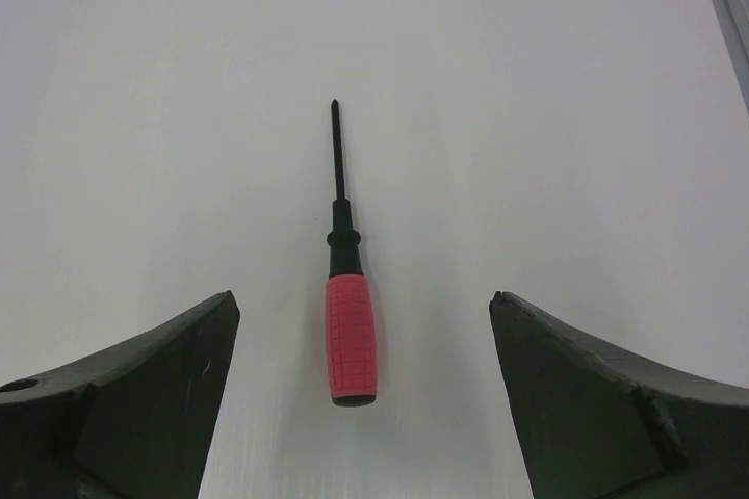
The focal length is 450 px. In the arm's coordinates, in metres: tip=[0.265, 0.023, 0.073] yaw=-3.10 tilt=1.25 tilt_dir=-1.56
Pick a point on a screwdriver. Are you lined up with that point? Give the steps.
Screwdriver: at (350, 333)
Spot straight below the gripper: (356, 329)
Gap right in the image ≈ -0.003 m
Gap up in the image ≈ -0.001 m
Image right, in the arm's axes = (cos(yaw), sin(yaw)) = (cos(-3.10), sin(-3.10)) = (-0.999, -0.042)
Image up, in the arm's axes = (-sin(yaw), cos(yaw)) = (0.042, -0.999)
Move = gap right · image right + gap up · image up = -0.003 · (-0.999, -0.042) + (-0.001) · (0.042, -0.999) = (0.003, 0.001) m
Goal = tip + move = (0.265, 0.023) + (0.003, 0.001) = (0.268, 0.024) m
Distance to move = √(0.003² + 0.001²) = 0.003 m
Lined up (within 0.02 m)? 0.003 < 0.02, so yes
